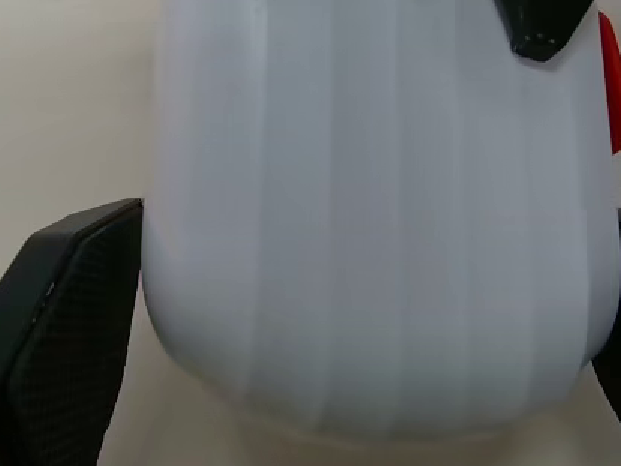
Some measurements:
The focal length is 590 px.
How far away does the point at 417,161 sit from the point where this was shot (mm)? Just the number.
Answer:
72
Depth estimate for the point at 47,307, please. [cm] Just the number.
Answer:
6.5
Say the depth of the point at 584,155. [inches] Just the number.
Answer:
3.1
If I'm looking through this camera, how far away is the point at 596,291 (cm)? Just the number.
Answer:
7.4
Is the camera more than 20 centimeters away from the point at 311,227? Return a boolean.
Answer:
False
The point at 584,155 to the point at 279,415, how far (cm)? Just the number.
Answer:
5.2
